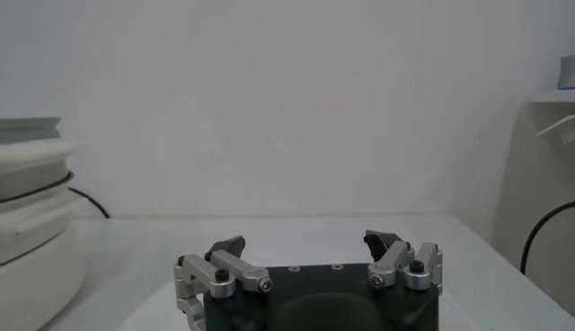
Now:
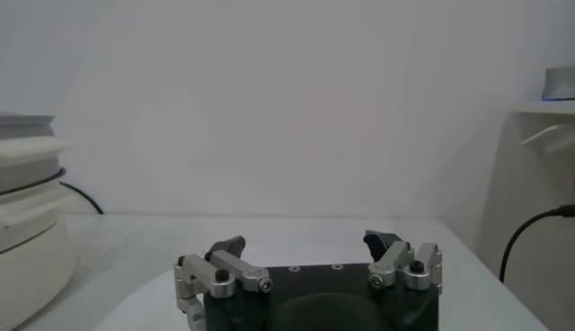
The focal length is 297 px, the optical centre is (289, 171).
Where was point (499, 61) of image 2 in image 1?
[511, 51]
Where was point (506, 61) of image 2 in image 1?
[518, 51]
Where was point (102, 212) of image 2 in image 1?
[109, 217]
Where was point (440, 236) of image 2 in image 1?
[454, 230]
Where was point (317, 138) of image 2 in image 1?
[326, 135]
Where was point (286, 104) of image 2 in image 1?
[293, 102]
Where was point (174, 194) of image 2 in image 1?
[181, 196]
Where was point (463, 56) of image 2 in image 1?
[473, 47]
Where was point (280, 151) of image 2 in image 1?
[288, 150]
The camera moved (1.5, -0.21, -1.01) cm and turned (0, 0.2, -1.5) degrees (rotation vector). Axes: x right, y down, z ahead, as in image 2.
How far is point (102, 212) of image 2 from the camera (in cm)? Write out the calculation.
Match in image 1: (109, 217)
Lens distortion: small
Without the rotation = (109, 217) rotated by (0, -0.2, 1.5) degrees = (106, 212)
Disparity in x = 106 − 102 = 4 px, too small to triangulate
Depth by eye ≈ 66.0 cm
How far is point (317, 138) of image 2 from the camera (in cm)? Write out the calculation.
Match in image 1: (326, 135)
Lens distortion: small
Without the rotation = (326, 135) rotated by (0, -0.2, 1.5) degrees = (326, 136)
Disparity in x = 326 − 317 = 9 px, too small to triangulate
Depth by eye ≈ 55.9 cm
